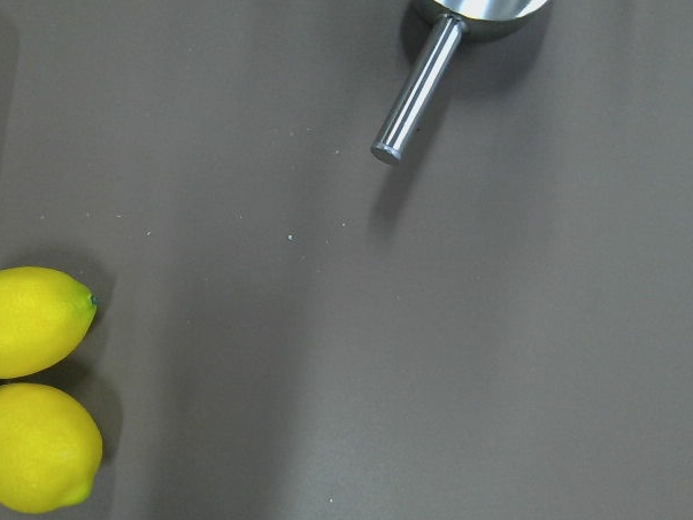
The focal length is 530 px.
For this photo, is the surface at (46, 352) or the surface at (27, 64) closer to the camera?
The surface at (46, 352).
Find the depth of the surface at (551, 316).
Approximately 0.353 meters.
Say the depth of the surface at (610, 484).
Approximately 0.346 meters.
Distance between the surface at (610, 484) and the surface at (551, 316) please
Approximately 0.116 meters.
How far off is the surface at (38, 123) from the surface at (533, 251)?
Approximately 0.356 meters.
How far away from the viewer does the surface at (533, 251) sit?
Approximately 0.356 meters.
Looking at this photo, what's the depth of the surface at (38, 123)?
Approximately 0.375 meters.
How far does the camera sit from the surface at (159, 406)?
Approximately 0.361 meters.
